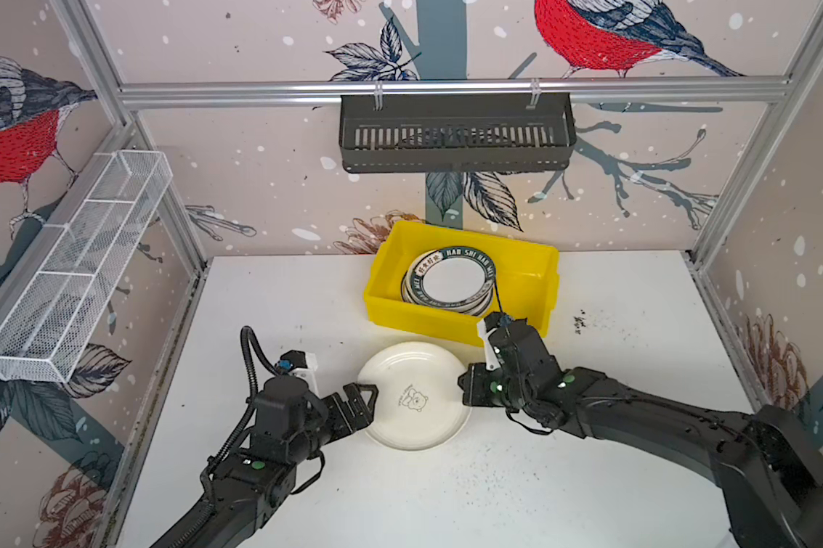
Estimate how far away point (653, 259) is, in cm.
126.0
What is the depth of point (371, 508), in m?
0.875
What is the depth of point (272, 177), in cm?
113.3
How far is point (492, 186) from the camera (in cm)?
117.2
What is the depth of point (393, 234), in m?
1.177
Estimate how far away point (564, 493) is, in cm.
88.5
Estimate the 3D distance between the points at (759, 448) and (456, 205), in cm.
82.2
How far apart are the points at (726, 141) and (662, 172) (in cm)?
12.8
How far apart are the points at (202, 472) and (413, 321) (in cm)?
56.5
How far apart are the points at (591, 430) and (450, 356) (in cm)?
33.0
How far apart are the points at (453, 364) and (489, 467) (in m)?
0.190
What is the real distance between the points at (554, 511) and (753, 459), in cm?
46.5
